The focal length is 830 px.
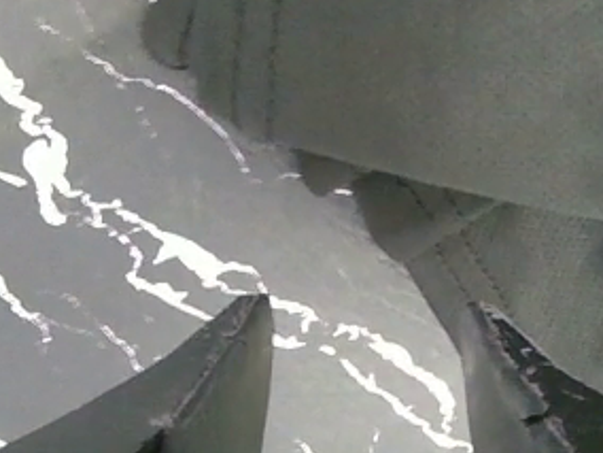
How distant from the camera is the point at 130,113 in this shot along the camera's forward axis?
0.603 feet

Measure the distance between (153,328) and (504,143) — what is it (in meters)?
0.102

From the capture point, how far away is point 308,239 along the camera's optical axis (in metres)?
0.188

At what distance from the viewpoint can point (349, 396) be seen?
0.205m

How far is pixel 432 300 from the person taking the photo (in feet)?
0.618

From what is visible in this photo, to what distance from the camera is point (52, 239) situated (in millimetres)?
203

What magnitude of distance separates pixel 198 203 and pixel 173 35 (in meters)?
0.038

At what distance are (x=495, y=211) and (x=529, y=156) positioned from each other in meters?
0.026

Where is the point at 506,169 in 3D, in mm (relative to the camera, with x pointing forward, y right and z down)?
(153, 39, -11)

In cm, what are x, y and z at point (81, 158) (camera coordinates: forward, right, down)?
(19.1, -4.9, -1.5)

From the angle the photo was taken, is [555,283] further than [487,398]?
Yes

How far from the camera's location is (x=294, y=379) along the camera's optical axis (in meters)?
0.207

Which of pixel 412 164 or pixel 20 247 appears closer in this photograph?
pixel 412 164

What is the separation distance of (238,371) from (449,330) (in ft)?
0.276

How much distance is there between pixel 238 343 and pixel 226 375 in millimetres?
12

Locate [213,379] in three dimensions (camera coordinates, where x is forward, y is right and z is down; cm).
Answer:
(10.4, -1.1, 1.9)

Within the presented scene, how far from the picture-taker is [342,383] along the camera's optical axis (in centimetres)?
20.4

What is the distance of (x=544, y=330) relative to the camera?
18.5 centimetres

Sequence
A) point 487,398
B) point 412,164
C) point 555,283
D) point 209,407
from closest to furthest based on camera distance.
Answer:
point 209,407 < point 487,398 < point 412,164 < point 555,283

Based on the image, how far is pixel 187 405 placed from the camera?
0.096 m

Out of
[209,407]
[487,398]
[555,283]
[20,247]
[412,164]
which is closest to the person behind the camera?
[209,407]

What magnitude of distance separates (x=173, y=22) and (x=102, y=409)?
0.324 feet
